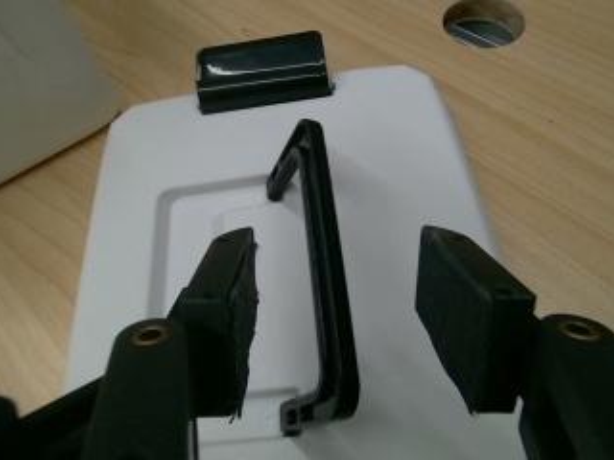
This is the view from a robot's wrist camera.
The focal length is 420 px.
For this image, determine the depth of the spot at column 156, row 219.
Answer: 188 mm
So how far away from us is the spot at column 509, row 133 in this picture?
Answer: 220 mm
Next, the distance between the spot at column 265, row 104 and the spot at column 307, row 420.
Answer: 155 mm
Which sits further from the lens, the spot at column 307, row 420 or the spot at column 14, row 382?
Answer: the spot at column 14, row 382
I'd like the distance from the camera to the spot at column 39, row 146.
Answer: 234 mm
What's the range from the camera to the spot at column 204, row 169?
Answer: 198 mm
